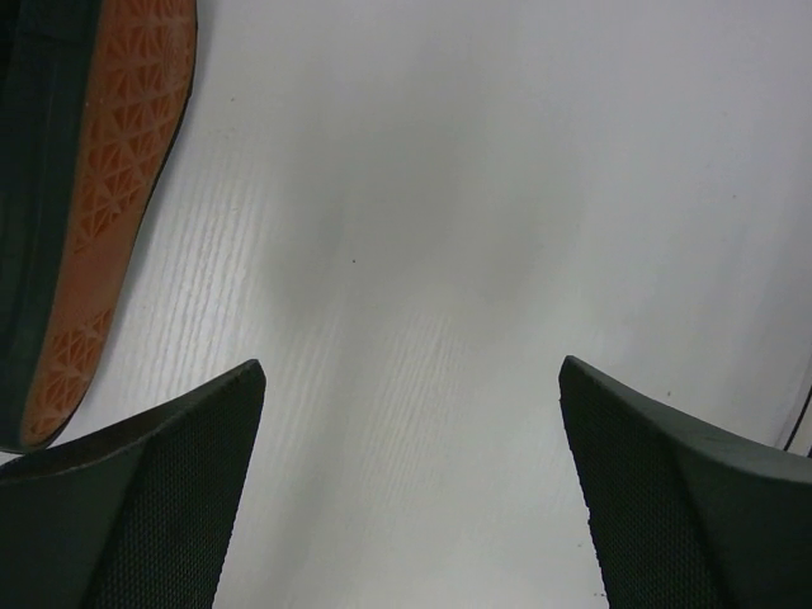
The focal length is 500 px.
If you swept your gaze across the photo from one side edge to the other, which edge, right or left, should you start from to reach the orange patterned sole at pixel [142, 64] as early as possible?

left

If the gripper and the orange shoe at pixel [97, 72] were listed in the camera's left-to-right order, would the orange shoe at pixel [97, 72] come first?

yes

